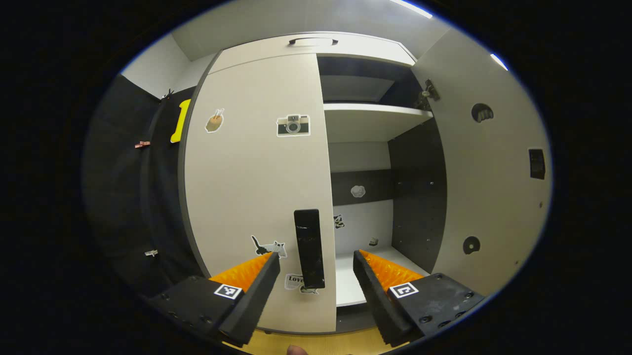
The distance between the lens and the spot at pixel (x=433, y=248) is 273 millimetres.
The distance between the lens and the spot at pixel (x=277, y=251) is 218 millimetres.
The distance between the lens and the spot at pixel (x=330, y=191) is 217 millimetres.
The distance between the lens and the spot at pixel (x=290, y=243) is 218 millimetres.
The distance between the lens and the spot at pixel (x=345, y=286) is 329 millimetres.
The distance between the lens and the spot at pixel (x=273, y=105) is 219 millimetres.
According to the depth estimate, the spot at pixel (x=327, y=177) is 217 millimetres from the camera.
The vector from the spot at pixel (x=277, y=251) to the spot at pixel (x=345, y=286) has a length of 269 millimetres.
